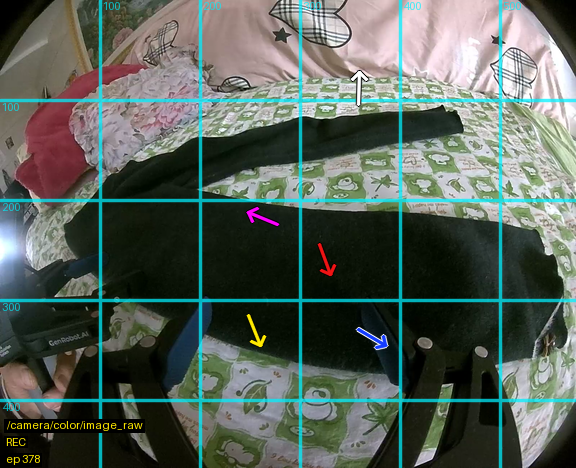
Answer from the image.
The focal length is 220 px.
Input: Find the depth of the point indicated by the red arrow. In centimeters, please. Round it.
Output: 14
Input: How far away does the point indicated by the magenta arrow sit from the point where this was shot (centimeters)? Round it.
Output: 19
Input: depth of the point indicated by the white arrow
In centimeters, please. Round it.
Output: 38
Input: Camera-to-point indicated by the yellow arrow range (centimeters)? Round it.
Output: 12
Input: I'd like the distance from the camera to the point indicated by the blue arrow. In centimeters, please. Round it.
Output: 8
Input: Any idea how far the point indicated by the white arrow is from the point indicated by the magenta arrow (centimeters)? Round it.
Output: 45
